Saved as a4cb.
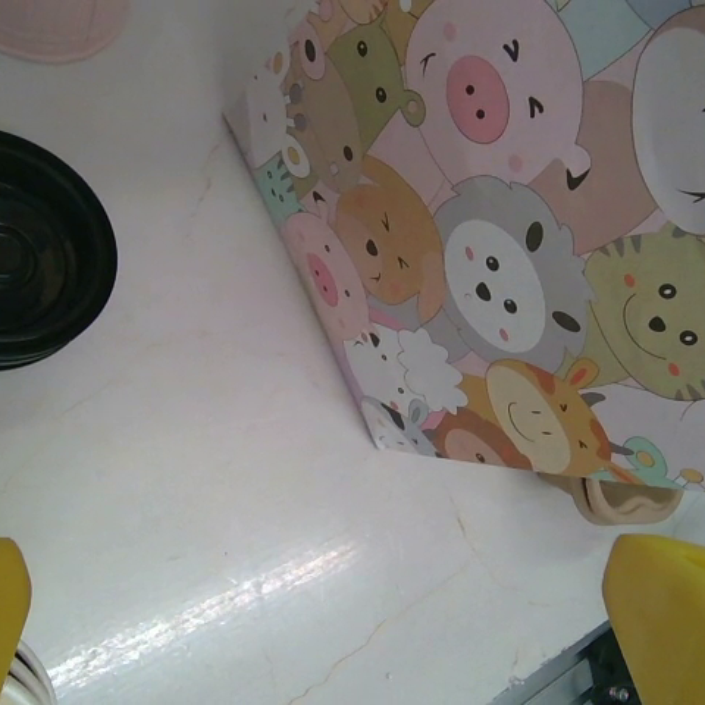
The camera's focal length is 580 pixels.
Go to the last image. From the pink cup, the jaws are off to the right as seen in the photo.
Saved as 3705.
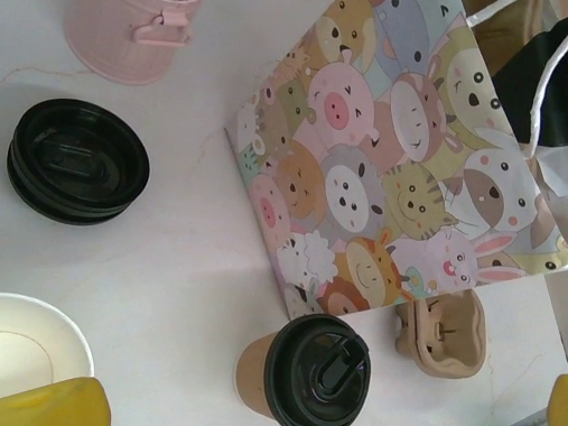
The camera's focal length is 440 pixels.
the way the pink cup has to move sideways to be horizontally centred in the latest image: right.
